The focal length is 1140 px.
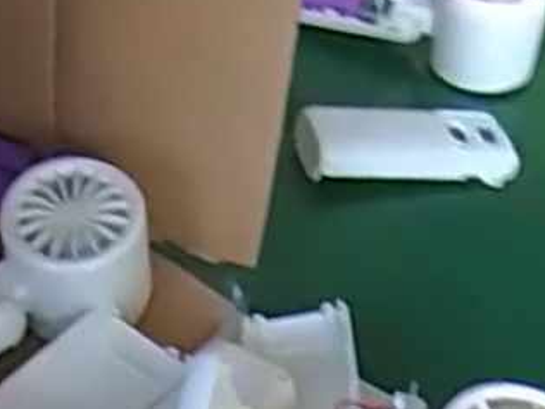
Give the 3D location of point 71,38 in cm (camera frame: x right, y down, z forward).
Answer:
(-8.2, -6.8, 46.1)

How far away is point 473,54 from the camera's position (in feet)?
2.011

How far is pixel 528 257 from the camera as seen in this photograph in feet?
2.241

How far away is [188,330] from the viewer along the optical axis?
0.466m

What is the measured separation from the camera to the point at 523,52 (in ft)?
2.033

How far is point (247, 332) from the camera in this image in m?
0.466

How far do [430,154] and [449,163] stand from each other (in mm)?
10

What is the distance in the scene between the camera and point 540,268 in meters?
0.681

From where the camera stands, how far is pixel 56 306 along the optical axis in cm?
42.3

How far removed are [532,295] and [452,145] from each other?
0.476ft

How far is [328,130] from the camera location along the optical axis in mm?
558

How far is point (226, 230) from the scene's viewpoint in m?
0.473

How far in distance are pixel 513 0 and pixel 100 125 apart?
242mm

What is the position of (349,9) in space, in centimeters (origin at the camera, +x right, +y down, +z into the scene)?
(4.1, -10.7, 63.4)

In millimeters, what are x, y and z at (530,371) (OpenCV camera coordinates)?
(145, 95, 671)
